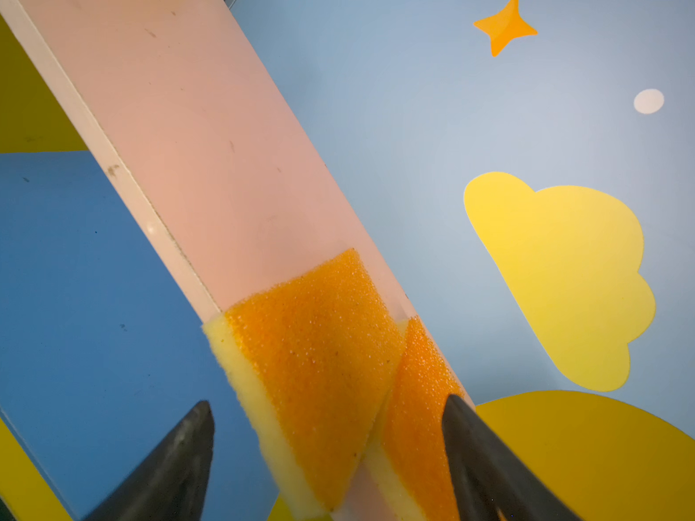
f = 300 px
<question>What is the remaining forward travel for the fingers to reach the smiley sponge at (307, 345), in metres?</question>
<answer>0.032 m</answer>
